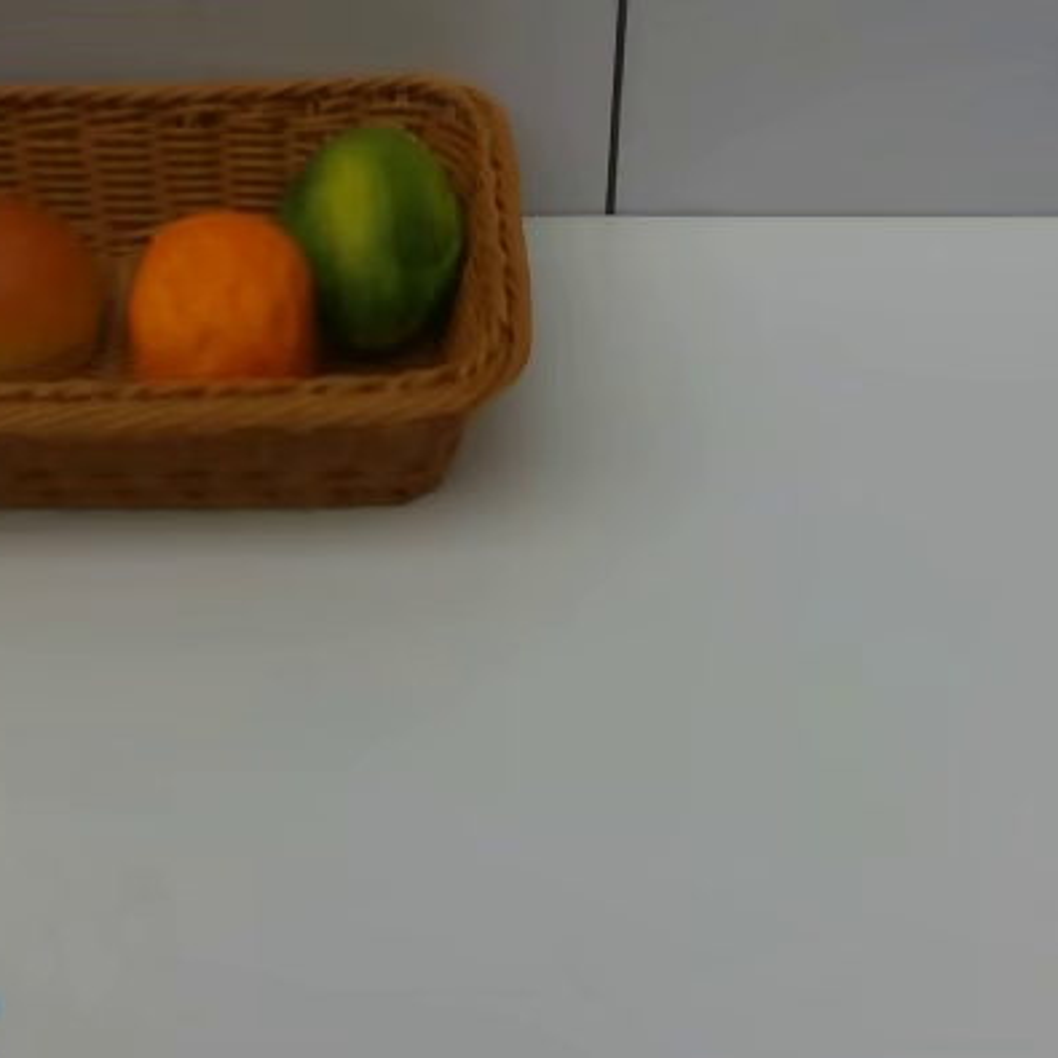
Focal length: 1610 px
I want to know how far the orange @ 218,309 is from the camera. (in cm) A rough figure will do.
49 centimetres

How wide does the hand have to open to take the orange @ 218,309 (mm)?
55 millimetres

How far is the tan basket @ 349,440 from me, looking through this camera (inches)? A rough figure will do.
20 inches

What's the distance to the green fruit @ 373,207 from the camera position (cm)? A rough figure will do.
54 centimetres

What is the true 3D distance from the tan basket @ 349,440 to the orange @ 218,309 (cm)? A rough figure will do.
6 centimetres

